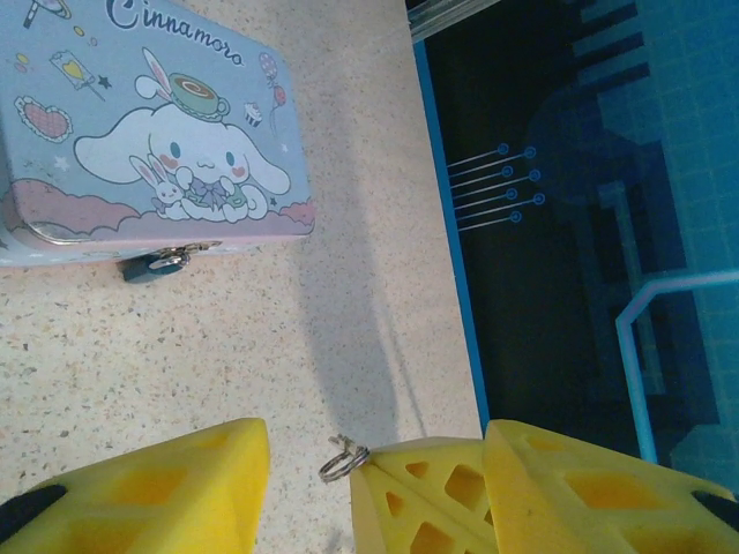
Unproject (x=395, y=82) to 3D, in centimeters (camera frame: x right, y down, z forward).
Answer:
(3.7, -27.5, 63.4)

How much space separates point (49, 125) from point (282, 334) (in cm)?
22.6

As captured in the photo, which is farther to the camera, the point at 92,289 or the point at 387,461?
the point at 92,289

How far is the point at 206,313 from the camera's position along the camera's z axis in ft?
1.021

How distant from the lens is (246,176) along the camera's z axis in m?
0.262

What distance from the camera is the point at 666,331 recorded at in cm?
59.7

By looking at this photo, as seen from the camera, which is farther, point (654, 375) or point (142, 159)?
point (654, 375)

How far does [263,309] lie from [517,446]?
30.0 centimetres

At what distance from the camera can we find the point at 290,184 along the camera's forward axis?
293mm

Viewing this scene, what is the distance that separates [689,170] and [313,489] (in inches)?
23.67

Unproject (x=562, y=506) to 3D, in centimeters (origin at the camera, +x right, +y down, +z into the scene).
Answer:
(2.5, 3.0, 5.8)

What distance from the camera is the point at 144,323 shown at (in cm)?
27.3

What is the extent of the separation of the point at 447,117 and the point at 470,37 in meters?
0.132

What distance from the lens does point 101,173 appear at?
19.1cm

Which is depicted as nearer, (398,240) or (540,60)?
(398,240)

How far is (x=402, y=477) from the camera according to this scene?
0.131 metres

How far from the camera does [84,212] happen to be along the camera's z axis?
7.20 inches
